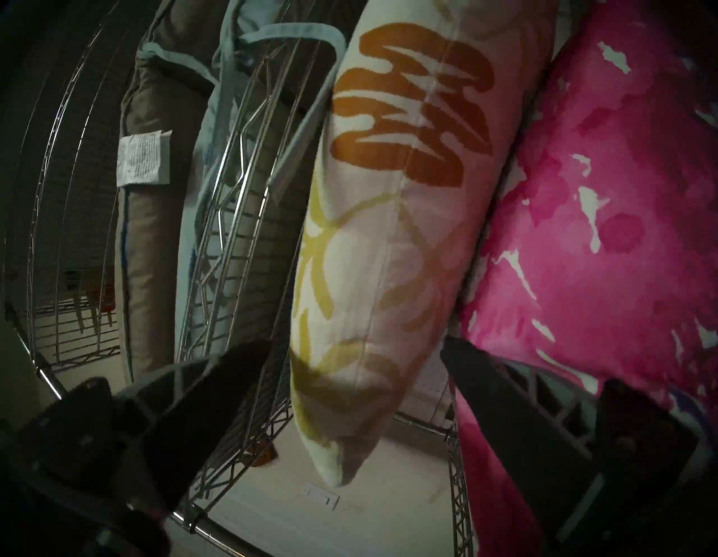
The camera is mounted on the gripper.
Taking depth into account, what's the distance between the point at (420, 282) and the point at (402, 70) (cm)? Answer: 7.3
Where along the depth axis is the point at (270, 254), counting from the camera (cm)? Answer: 29.5
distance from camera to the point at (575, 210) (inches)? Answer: 3.2
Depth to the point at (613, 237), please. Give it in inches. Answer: 2.6
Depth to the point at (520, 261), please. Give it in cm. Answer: 10.1
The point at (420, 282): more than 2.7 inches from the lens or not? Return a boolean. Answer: True
